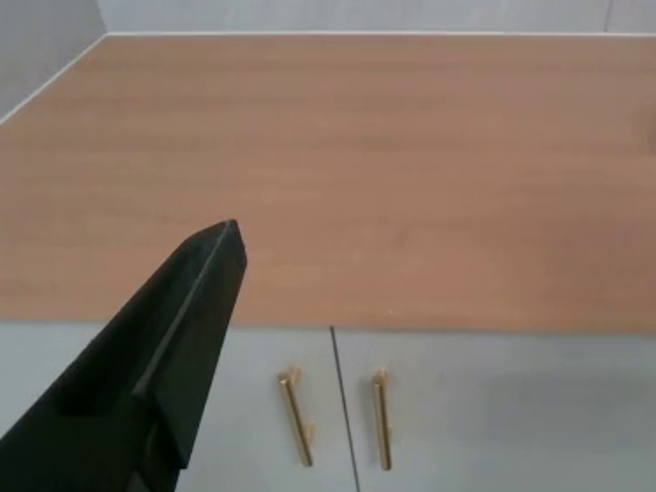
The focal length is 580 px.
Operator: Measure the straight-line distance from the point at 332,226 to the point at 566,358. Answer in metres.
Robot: 0.237 m
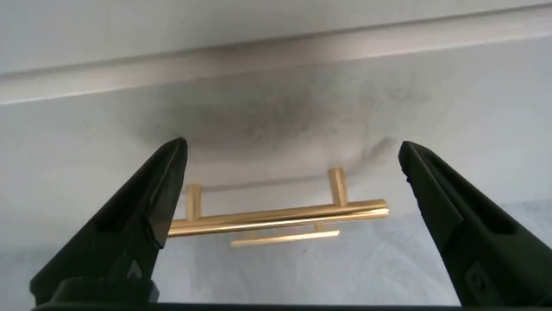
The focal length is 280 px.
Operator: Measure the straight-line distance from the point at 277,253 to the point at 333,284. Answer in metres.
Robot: 0.128 m
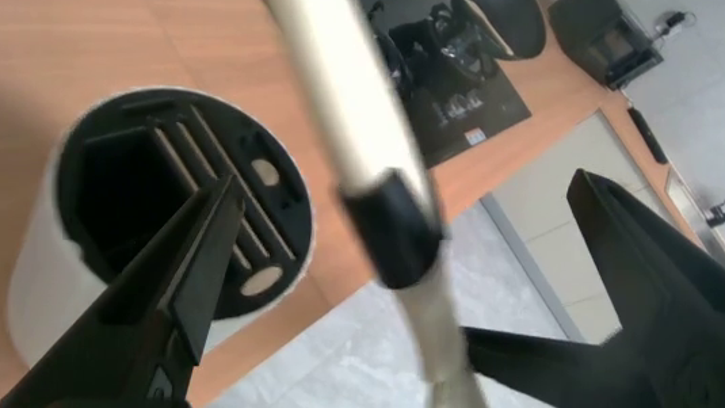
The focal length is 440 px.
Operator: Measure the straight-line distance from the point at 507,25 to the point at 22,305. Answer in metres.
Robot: 0.983 m
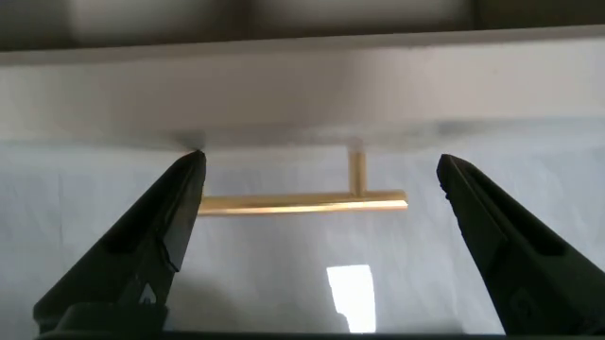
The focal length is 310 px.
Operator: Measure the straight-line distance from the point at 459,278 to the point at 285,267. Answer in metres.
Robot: 0.151 m
